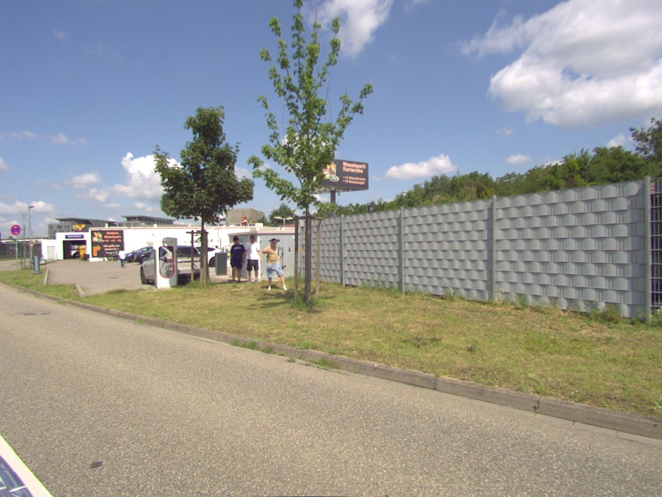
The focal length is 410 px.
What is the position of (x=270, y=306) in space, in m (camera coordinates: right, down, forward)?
(-1.44, 1.32, 9.68)

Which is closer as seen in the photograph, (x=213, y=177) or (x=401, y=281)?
(x=401, y=281)

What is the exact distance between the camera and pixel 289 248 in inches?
645

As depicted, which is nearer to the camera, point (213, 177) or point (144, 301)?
point (144, 301)

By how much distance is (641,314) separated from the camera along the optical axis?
6.35 m

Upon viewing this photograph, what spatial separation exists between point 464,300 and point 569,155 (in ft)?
221

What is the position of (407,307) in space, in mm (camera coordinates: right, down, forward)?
(1567, 1183, 8618)

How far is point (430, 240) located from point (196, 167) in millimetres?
7122

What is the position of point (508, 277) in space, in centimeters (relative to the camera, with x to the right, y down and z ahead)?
(338, 53, 808)

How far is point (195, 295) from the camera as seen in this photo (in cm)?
1174

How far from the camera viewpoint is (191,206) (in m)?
12.0

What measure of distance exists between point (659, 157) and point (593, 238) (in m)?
53.4

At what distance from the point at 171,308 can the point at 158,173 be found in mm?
4663

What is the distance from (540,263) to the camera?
7571 mm

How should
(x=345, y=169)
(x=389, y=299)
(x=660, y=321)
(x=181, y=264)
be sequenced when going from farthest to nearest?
(x=345, y=169), (x=181, y=264), (x=389, y=299), (x=660, y=321)

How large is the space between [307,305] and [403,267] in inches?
115

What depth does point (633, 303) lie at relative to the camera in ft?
21.1

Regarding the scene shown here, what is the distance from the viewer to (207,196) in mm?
12386

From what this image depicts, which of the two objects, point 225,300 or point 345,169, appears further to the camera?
point 345,169

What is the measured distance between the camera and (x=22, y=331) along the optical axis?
7.91 metres

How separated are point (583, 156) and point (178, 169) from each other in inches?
2738

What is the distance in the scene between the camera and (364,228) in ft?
38.0

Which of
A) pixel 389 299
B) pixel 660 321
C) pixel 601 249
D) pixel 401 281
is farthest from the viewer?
pixel 401 281
